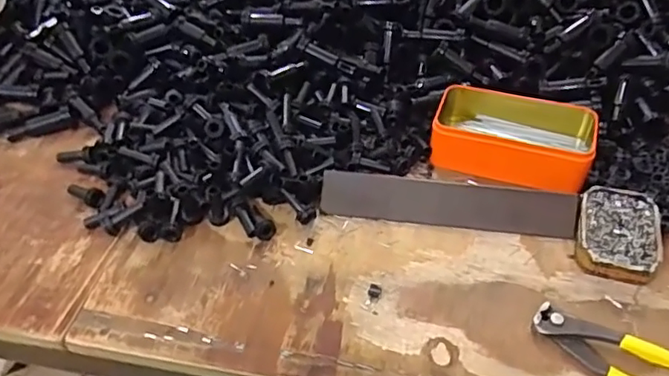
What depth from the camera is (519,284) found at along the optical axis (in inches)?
18.36

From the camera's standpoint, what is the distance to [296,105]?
1.898 feet

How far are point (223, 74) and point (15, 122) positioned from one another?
214 mm

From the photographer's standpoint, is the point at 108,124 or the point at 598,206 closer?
the point at 598,206

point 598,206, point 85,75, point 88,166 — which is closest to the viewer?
point 598,206

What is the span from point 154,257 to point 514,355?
11.61 inches

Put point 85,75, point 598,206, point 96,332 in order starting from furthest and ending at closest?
point 85,75, point 598,206, point 96,332

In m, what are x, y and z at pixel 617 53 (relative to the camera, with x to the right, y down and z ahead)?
(0.286, -0.136, 0.595)

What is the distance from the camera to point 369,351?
427mm

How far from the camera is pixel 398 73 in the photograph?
2.122 feet

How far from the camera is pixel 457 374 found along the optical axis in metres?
0.413

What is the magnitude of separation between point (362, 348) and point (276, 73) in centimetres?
29.3

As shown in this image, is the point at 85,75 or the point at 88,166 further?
the point at 85,75

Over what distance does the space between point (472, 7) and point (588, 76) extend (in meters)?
0.145

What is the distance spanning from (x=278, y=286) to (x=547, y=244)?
8.94 inches

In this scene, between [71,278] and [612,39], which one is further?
[612,39]

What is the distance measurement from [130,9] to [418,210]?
1.348ft

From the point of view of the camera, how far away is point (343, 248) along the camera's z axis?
495mm

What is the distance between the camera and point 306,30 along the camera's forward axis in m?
0.637

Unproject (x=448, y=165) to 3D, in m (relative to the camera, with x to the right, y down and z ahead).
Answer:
(0.108, -0.022, 0.559)

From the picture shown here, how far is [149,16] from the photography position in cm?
64.9

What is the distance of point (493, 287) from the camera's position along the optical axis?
0.465 metres

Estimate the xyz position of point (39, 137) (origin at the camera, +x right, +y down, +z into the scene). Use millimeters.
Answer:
(-300, -51, 599)
